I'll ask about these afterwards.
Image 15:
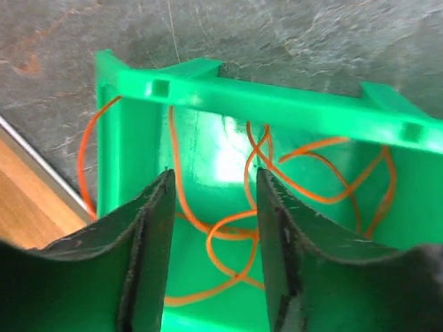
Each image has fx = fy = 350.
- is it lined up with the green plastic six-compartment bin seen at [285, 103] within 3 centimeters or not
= no
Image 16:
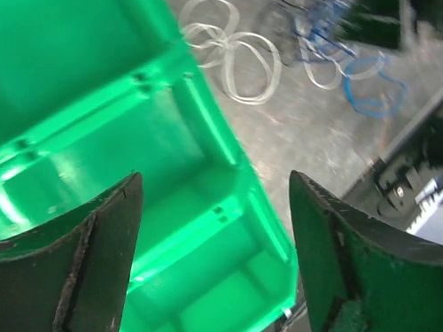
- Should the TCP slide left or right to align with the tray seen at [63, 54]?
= left
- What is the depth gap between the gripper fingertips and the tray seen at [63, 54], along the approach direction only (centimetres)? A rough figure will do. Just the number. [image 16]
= 16
